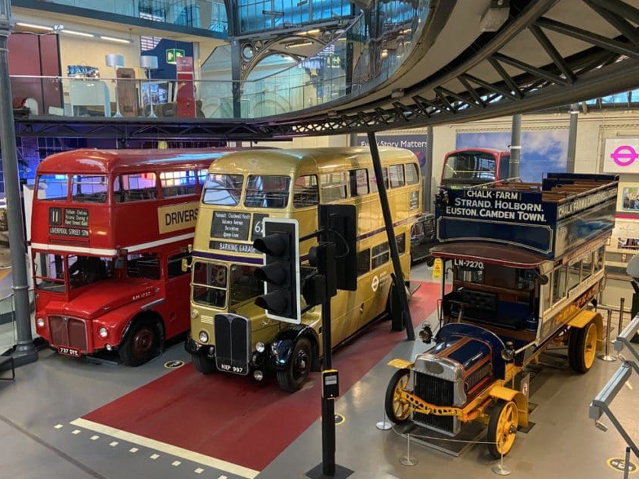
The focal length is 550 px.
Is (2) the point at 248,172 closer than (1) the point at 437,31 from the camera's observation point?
No

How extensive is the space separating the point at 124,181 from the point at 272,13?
55.1 feet

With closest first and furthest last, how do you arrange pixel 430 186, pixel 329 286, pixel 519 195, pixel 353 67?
pixel 329 286, pixel 519 195, pixel 353 67, pixel 430 186

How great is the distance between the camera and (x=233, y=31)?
25.6 metres

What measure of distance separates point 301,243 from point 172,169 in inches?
146

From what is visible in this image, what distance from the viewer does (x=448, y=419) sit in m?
7.13

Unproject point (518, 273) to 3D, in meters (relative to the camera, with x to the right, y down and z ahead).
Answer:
(2.99, 0.51, 8.24)

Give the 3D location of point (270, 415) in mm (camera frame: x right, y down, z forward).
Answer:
(-737, 2652, 8226)

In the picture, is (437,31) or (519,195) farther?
(519,195)

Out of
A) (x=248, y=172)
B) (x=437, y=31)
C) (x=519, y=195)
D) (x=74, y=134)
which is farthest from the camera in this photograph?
(x=74, y=134)

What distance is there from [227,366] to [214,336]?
546 mm

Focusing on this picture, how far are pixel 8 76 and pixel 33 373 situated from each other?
17.8 feet

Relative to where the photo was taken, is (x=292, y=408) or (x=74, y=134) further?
(x=74, y=134)

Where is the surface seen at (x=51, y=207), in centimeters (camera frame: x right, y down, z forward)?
(-504, -60, 1026)

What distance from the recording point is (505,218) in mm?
8063

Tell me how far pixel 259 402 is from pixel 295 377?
705mm

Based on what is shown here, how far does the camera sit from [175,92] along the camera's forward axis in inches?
639

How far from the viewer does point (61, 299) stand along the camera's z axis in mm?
10228

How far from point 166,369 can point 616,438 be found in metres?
7.34

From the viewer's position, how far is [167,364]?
1031 centimetres

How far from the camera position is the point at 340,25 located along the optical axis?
2323 centimetres

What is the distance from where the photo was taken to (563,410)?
323 inches

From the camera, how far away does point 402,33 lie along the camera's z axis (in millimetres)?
6537
